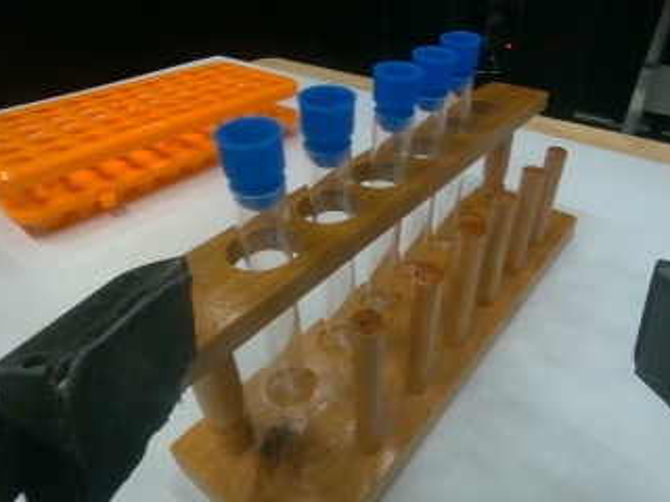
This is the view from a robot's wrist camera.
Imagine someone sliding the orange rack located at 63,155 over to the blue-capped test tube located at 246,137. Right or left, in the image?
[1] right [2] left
1
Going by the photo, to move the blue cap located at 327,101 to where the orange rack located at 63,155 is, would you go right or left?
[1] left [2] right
1
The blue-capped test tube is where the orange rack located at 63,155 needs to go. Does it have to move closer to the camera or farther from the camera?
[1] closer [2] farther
1
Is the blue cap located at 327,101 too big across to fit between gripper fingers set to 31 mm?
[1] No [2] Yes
1
